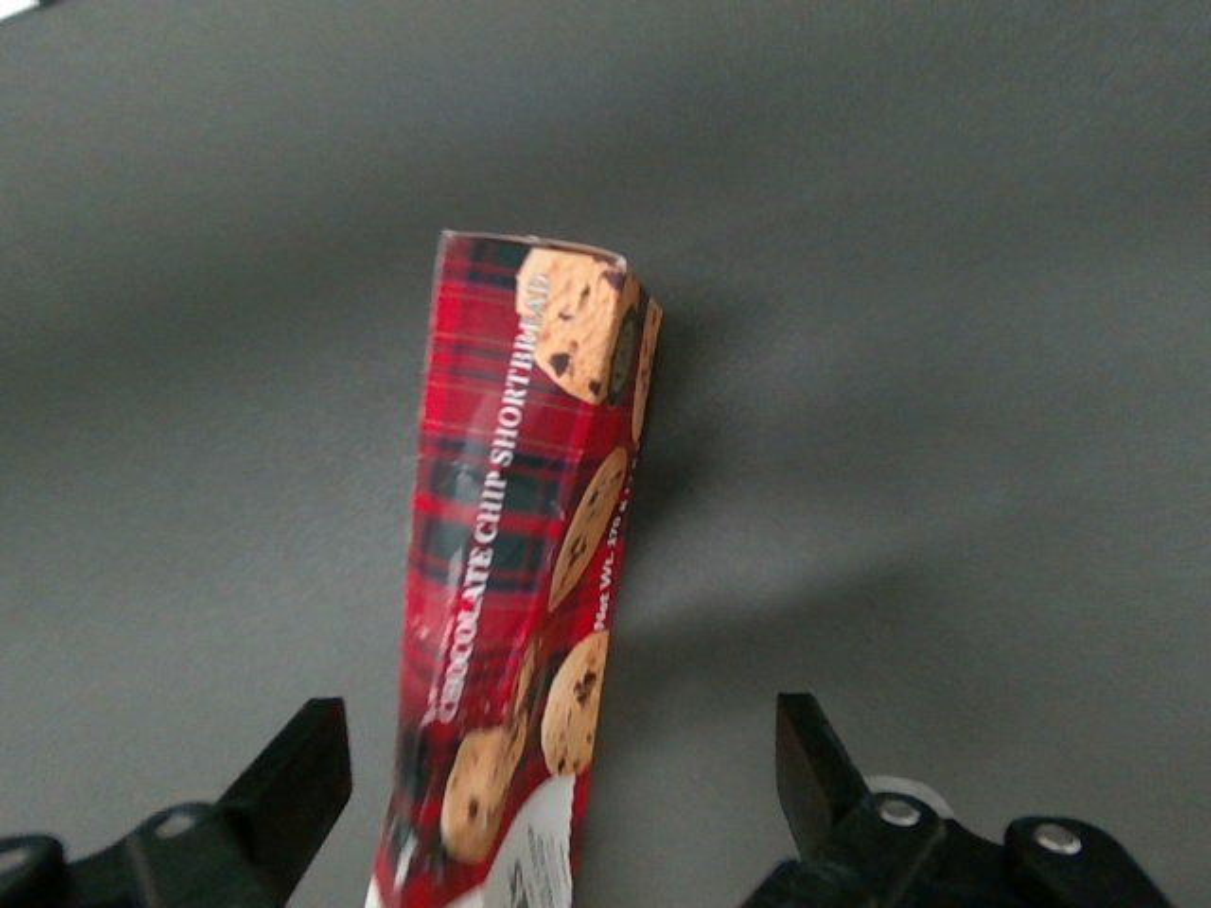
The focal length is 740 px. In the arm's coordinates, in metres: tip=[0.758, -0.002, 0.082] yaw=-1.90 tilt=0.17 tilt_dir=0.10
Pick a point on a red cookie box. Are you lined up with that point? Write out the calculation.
Red cookie box: pixel (521, 589)
Where the gripper would land: (582, 638)
Gap right in the image ≈ -0.007 m
Gap up in the image ≈ 0.025 m
Image right, in the arm's axes = (cos(yaw), sin(yaw)) = (cos(-1.90), sin(-1.90)) = (-0.323, -0.946)
Image up, in the arm's axes = (-sin(yaw), cos(yaw)) = (0.946, -0.323)
Move = gap right · image right + gap up · image up = -0.007 · (-0.323, -0.946) + 0.025 · (0.946, -0.323) = (0.026, -0.001) m
Goal = tip + move = (0.758, -0.002) + (0.026, -0.001) = (0.784, -0.003) m
Distance to move = √(0.026² + (-0.001)²) = 0.026 m
Lined up (within 0.02 m)? 0.026 ≥ 0.02, so no
